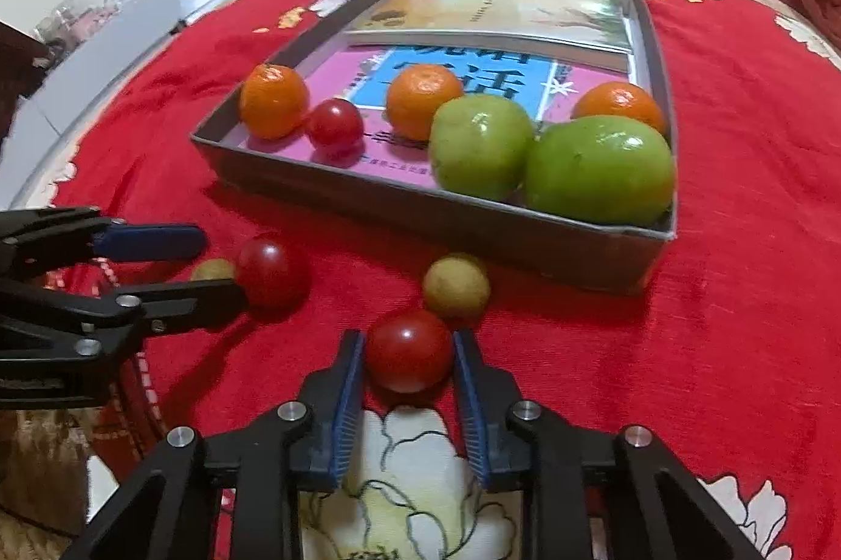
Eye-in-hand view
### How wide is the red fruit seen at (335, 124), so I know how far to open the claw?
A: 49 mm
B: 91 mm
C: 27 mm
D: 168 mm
C

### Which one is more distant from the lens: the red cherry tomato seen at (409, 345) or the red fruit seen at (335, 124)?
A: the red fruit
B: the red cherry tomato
A

